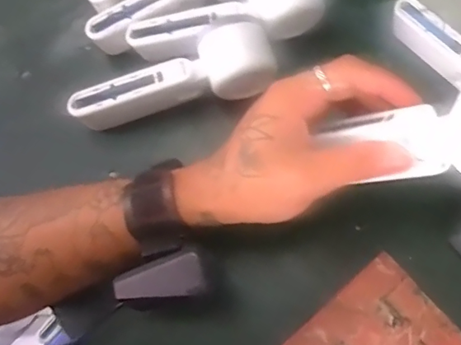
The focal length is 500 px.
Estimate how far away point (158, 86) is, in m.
0.392
